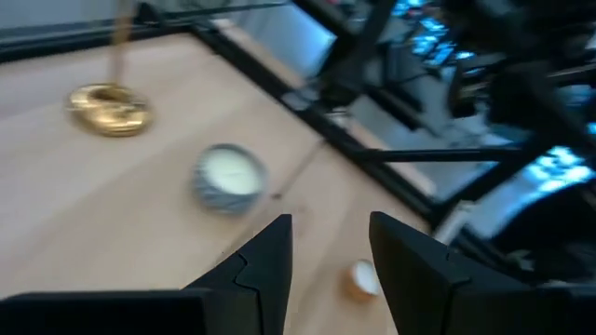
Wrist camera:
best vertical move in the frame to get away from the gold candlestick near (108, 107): down
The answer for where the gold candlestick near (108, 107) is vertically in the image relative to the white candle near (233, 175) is up.
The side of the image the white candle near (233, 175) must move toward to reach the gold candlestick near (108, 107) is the left.
